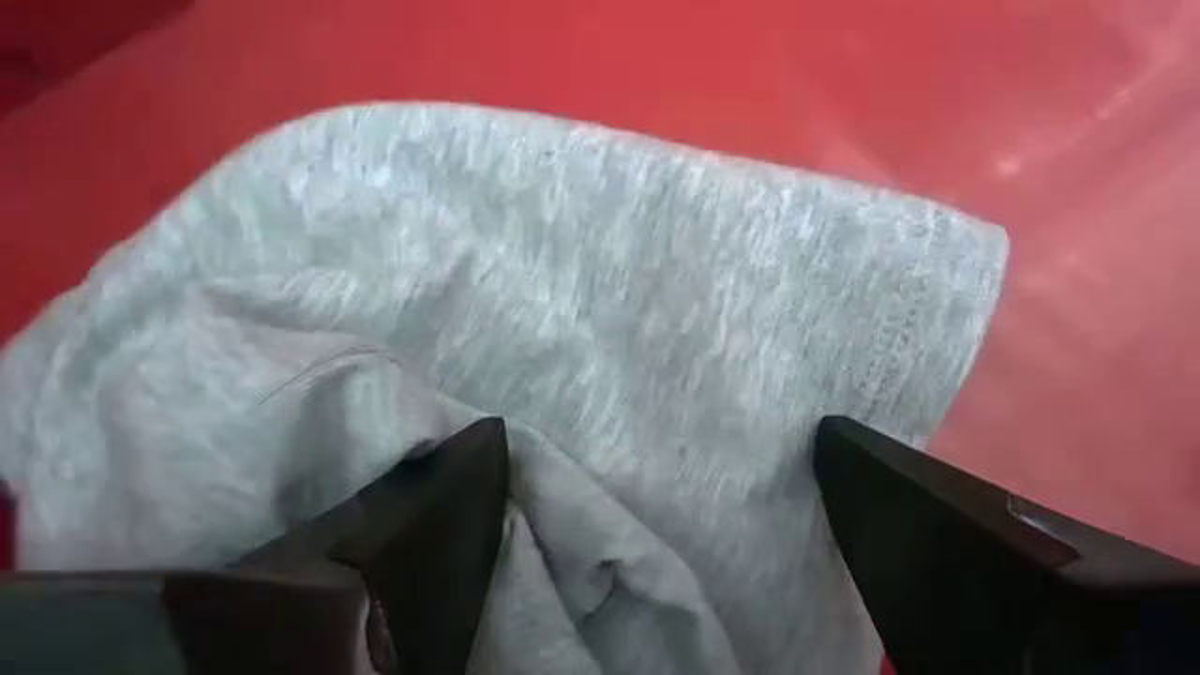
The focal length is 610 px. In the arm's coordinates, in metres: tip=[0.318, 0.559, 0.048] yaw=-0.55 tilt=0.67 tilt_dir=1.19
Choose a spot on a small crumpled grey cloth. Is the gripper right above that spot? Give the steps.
Small crumpled grey cloth: at (561, 338)
Going straight down, the gripper lands at: (662, 451)
Offset right in the image: about -0.018 m
Offset up in the image: about 0.022 m
Image right, in the arm's axes = (cos(yaw), sin(yaw)) = (cos(-0.55), sin(-0.55)) = (0.853, -0.523)
Image up, in the arm's axes = (-sin(yaw), cos(yaw)) = (0.523, 0.853)
Move = offset right * image right + offset up * image up = -0.018 * (0.853, -0.523) + 0.022 * (0.523, 0.853) = (-0.004, 0.028) m
Target = tip + move = (0.318, 0.559) + (-0.004, 0.028) = (0.314, 0.587) m
Distance to move = sqrt((-0.004)^2 + 0.028^2) = 0.028 m
Lined up (within 0.02 m)? 0.028 >= 0.02, so no
